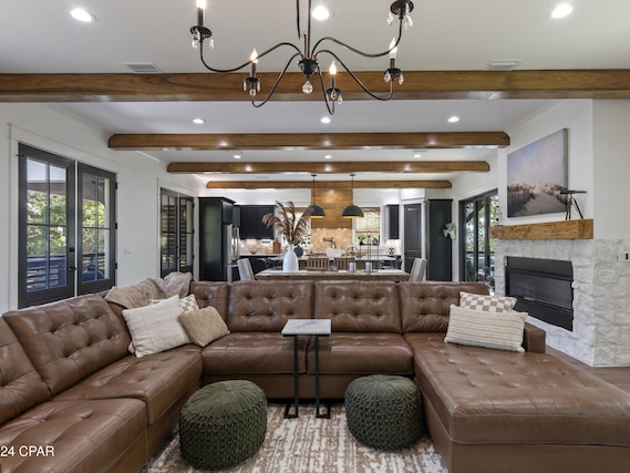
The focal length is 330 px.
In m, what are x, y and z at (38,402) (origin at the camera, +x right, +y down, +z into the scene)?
(-1.49, 0.90, 1.84)

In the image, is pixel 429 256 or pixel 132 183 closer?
pixel 132 183

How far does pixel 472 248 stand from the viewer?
7375mm

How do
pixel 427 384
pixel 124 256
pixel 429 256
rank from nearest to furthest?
pixel 427 384 → pixel 124 256 → pixel 429 256

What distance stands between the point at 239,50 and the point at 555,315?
4.41 m

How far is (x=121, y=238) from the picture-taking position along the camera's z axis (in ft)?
16.9

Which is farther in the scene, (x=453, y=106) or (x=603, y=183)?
(x=453, y=106)

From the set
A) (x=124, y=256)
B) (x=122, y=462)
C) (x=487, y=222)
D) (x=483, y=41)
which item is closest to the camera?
(x=122, y=462)

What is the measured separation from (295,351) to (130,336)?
1.32 metres

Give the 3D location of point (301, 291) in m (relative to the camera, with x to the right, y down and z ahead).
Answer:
(-0.12, 0.54, 3.21)

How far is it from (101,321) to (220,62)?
2369mm

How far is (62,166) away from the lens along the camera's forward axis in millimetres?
4105

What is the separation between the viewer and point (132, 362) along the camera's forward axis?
7.80ft

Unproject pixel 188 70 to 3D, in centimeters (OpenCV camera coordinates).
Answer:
(-117, -155, 311)

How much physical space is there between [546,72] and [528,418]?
9.75ft

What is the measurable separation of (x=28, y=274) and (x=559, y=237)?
570cm

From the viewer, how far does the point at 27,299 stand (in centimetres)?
358

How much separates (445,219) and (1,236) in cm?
813

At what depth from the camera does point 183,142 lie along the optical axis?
5058 mm

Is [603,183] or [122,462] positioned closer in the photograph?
[122,462]

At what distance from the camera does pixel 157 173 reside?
20.9 feet

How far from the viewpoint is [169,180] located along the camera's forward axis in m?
6.82

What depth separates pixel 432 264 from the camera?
8.36 metres
